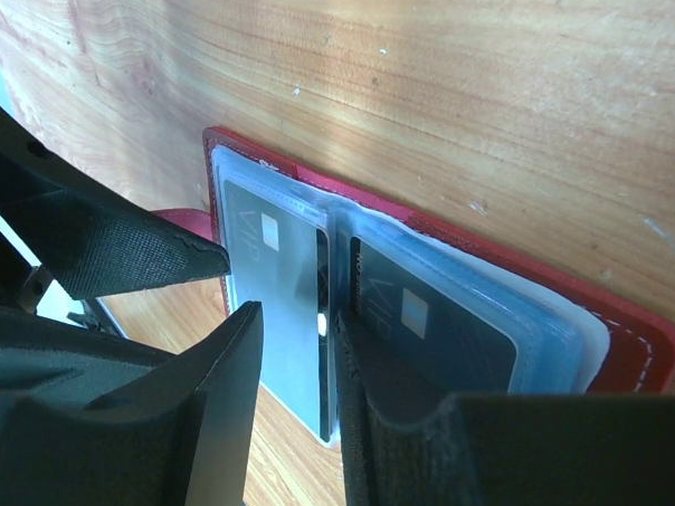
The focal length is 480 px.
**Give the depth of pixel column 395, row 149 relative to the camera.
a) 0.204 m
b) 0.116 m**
b

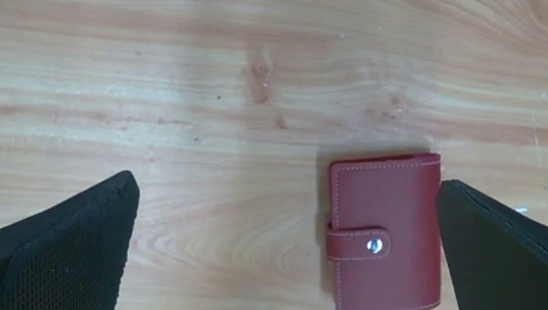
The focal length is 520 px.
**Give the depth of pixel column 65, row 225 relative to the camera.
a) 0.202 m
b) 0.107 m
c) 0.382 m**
b

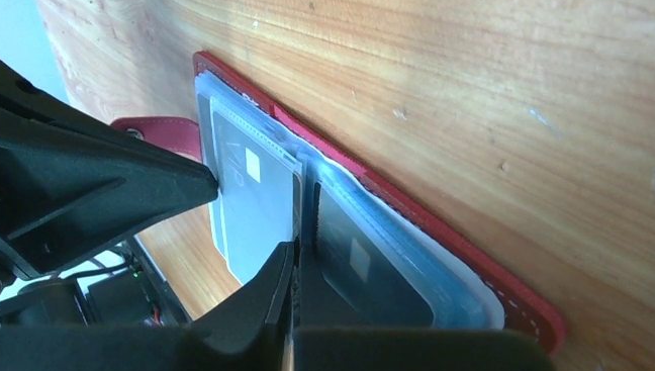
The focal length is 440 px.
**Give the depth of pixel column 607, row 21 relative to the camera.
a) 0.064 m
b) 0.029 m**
a

